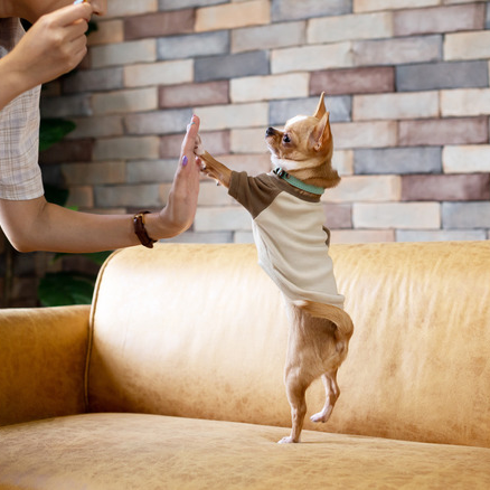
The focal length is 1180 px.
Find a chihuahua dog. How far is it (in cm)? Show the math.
Location: (297, 251)
Opposite edges: (286, 123), (320, 418)
Apparent size = √((320 − 286)² + (418 − 123)²) = 297 px
Real size ≈ 40.1 cm
Depth = focal length × real size / apparent size = 1180 × 40.1 / 297 = 159.3 cm
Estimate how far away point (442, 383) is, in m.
1.762
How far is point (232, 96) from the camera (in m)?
2.629
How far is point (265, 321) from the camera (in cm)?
193.4
